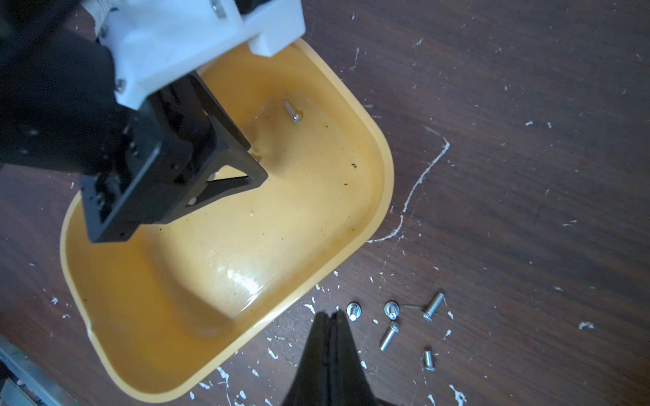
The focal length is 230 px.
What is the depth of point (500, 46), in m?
0.193
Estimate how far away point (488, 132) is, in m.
0.190
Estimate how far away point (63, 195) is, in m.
0.261
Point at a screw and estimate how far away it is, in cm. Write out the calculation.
Location: (393, 329)
Edge pixels: (382, 351), (396, 322)
Apparent size = sqrt((396 - 382)^2 + (351 - 322)^2) = 32 px
Actual size: about 2.5 cm
Depth = focal length * actual size / apparent size = 230 * 2.5 / 32 = 18.0 cm
